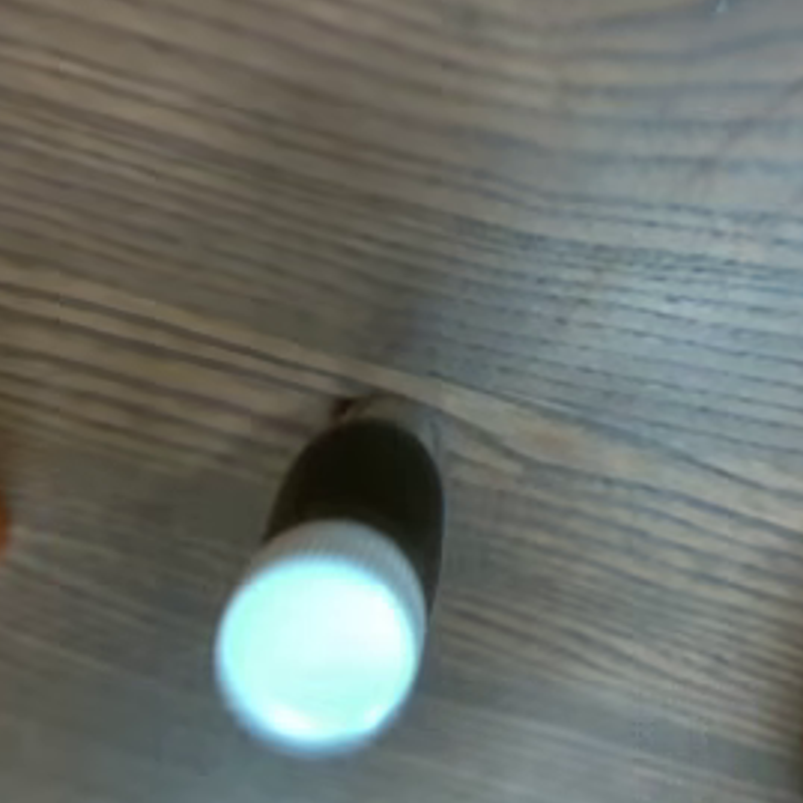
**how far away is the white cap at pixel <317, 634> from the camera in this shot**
Around 0.138 m.

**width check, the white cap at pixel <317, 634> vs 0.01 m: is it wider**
Yes

